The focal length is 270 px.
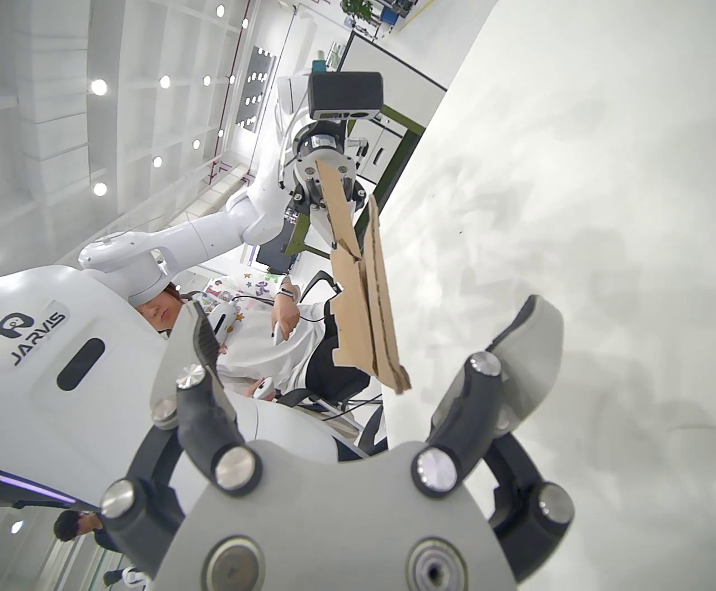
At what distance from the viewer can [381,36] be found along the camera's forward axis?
3704 millimetres

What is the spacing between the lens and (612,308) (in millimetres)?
173

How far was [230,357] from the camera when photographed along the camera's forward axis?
2.839 ft

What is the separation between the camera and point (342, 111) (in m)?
0.235

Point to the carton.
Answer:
[359, 296]

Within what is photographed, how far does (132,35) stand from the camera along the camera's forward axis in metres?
3.377

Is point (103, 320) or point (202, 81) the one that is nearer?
point (103, 320)

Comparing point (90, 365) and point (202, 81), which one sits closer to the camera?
point (90, 365)

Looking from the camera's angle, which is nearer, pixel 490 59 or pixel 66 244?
pixel 490 59

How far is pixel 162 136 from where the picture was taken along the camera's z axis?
186.27 inches

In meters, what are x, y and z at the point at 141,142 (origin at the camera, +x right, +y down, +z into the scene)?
(-3.642, -2.368, 4.360)

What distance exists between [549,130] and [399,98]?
4.185 feet

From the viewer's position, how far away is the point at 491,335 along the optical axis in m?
0.265

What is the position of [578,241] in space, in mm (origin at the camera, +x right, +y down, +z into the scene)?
(187, -32, 211)

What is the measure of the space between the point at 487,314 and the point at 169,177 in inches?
269.11

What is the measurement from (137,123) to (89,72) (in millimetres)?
904

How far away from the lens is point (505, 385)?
0.078 metres

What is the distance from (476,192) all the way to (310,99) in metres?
0.247
